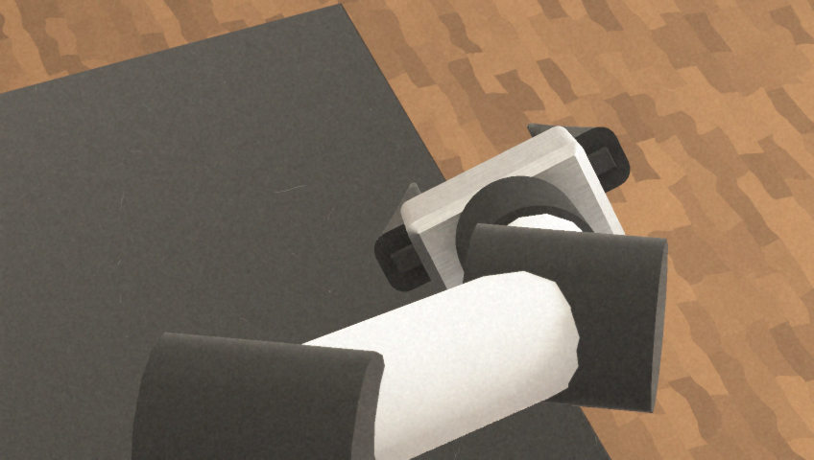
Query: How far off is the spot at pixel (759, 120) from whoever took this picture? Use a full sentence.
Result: The distance between the lens and the spot at pixel (759, 120) is 2629 mm.
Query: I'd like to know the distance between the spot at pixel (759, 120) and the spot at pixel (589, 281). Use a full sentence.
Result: As the crow flies, the spot at pixel (759, 120) to the spot at pixel (589, 281) is 1916 mm.
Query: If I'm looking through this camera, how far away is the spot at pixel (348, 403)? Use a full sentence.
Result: The spot at pixel (348, 403) lies at roughly 652 mm from the camera.
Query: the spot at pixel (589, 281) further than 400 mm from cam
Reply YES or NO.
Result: YES.
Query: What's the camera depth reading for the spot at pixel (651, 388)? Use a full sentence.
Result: In camera coordinates, the spot at pixel (651, 388) has a depth of 750 mm.
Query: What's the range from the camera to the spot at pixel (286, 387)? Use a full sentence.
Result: In camera coordinates, the spot at pixel (286, 387) has a depth of 657 mm.
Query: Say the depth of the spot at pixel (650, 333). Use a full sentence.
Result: The z-distance from the camera to the spot at pixel (650, 333) is 743 mm.
